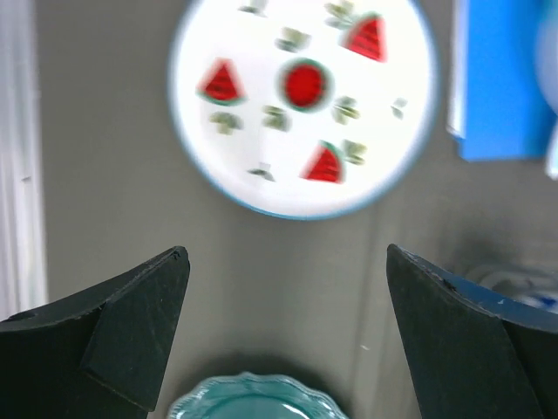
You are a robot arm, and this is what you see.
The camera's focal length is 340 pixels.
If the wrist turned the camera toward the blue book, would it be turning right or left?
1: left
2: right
2

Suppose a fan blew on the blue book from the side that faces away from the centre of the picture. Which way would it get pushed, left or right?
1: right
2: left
2

